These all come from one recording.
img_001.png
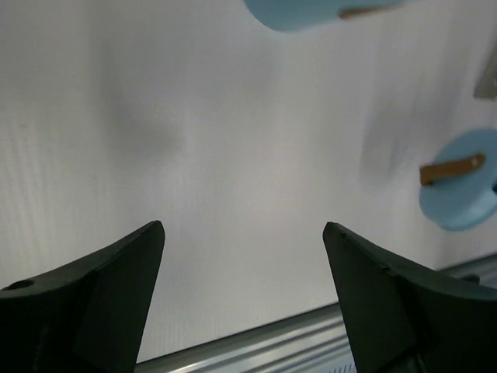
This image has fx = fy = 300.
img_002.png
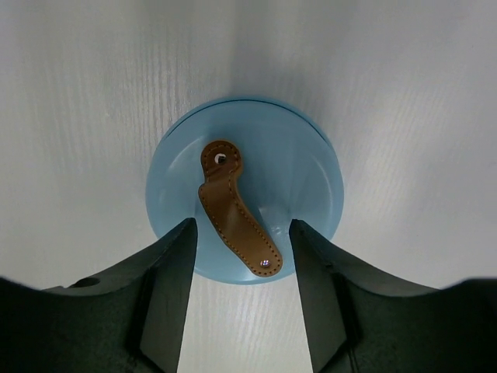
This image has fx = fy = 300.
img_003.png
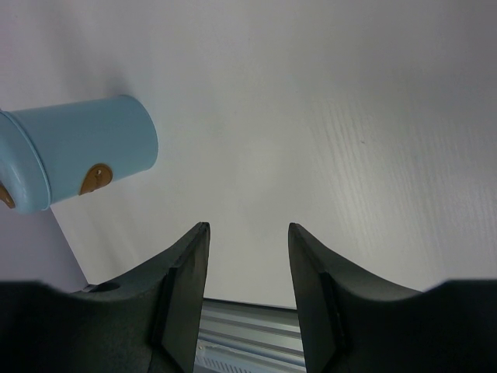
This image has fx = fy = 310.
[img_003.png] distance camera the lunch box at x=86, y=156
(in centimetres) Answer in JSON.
{"estimate_cm": 31.7}
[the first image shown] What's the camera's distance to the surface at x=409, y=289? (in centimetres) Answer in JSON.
{"estimate_cm": 7.4}
